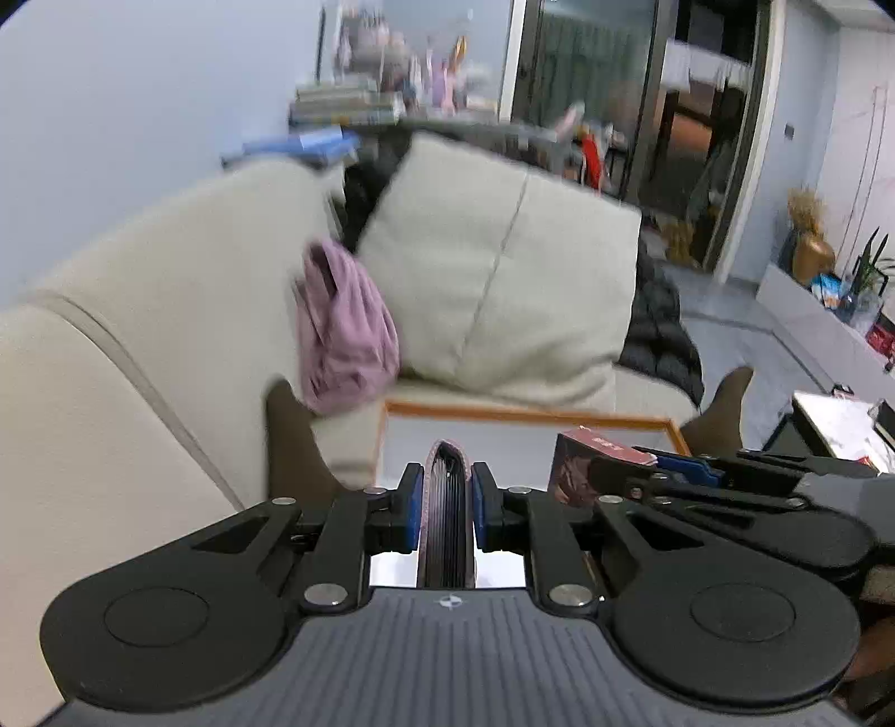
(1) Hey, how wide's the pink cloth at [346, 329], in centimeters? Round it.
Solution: Around 13 cm across.
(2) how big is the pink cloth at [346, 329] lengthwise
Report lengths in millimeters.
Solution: Around 206 mm, longest side.
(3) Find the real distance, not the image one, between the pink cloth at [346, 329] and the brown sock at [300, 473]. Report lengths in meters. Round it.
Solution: 0.18 m or so.
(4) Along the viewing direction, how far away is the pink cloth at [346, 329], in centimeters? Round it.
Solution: 49 cm.
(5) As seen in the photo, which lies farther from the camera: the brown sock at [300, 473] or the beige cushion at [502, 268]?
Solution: It's the beige cushion.
